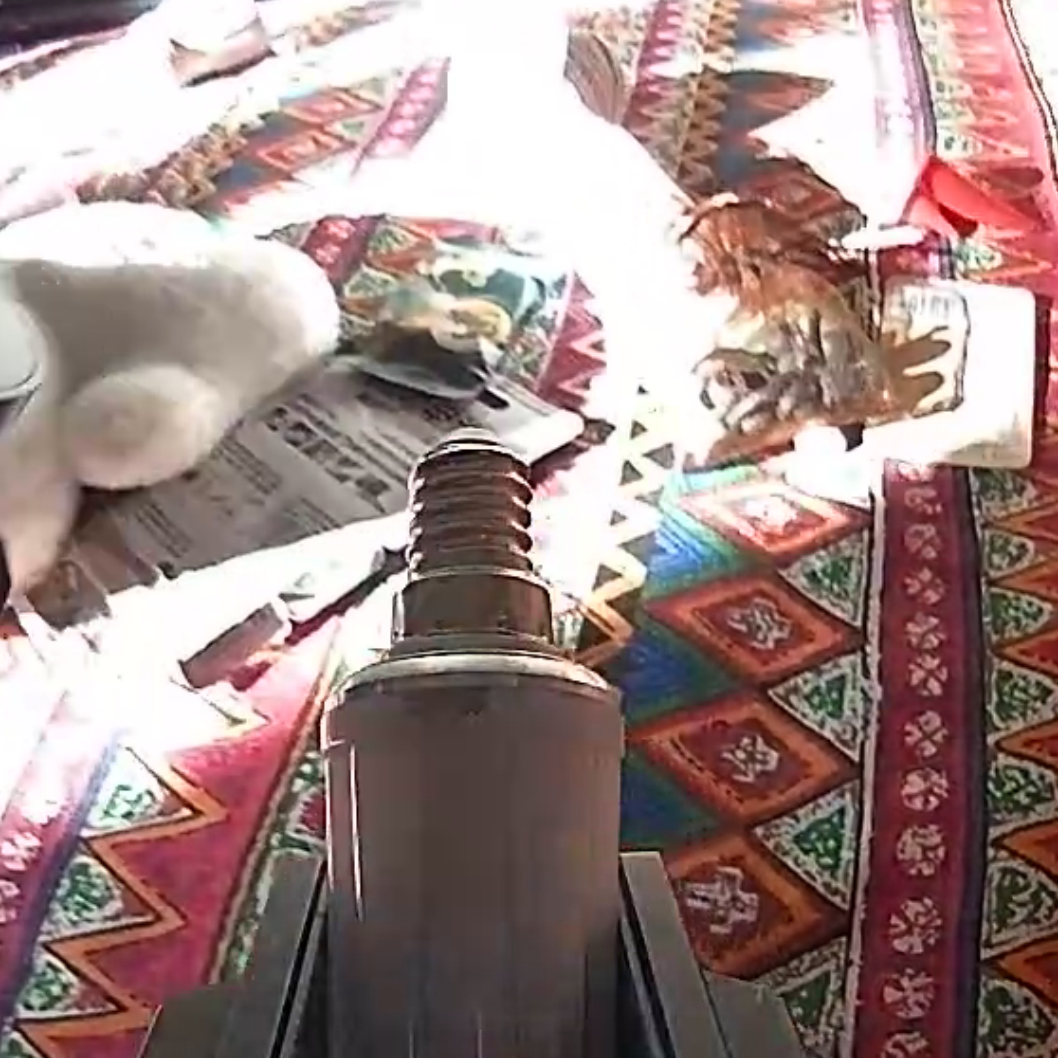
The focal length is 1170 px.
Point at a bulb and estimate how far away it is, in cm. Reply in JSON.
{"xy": [471, 985], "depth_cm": 10.1}
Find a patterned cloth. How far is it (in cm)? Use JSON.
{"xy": [763, 681], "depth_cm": 26.9}
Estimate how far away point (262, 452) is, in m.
0.35
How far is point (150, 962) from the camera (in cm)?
25.0
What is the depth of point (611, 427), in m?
0.34
